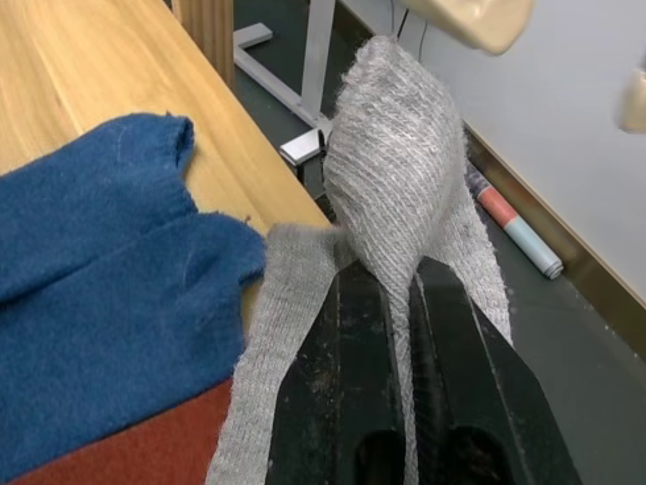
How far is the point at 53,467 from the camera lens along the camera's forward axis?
0.210 metres

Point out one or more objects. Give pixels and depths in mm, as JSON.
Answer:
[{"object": "grey sock", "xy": [396, 173], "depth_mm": 86}]

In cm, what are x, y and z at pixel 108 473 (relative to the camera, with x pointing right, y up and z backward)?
(-8.5, -9.2, -21.3)

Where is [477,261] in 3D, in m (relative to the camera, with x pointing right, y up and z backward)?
(0.029, -0.004, -0.097)

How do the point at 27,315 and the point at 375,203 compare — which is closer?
the point at 375,203

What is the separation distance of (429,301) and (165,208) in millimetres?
244

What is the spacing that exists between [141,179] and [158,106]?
7.8 centimetres

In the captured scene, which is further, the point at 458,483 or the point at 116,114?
the point at 116,114

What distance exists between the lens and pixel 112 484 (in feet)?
0.691

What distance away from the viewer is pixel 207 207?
30.5 centimetres

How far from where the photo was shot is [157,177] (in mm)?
303

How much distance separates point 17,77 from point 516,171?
3.473ft

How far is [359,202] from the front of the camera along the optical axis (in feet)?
0.284

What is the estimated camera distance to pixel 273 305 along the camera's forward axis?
10.3 cm

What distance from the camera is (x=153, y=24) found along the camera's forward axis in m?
0.413

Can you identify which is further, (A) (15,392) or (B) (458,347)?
(A) (15,392)

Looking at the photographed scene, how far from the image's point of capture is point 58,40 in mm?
388

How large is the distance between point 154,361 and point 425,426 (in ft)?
0.661
